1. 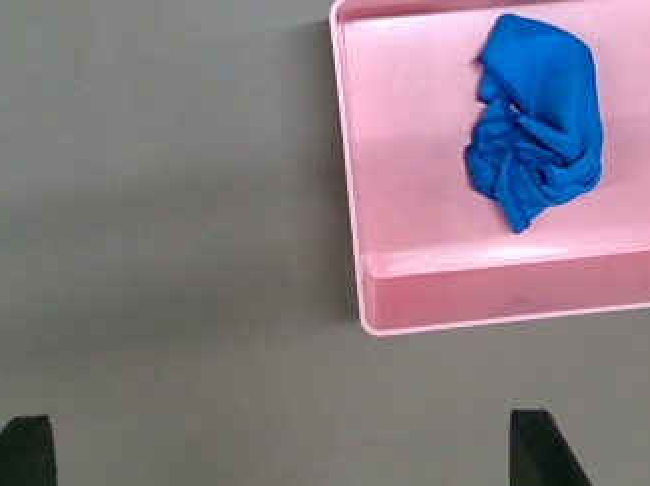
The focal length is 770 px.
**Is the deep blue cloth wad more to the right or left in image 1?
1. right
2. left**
1

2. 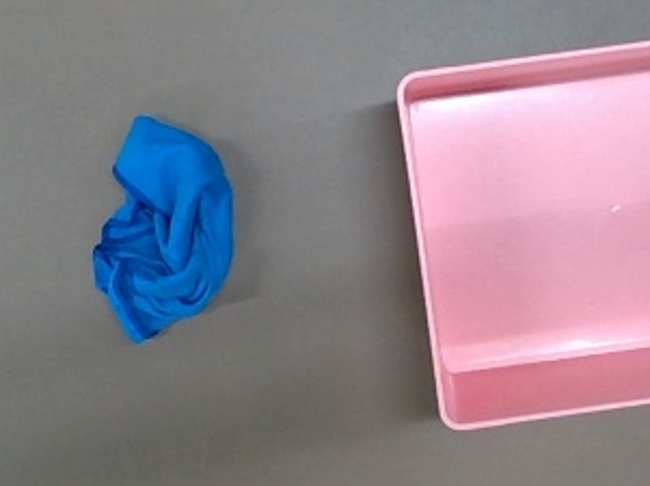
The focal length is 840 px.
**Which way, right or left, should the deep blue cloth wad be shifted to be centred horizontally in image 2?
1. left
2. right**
2

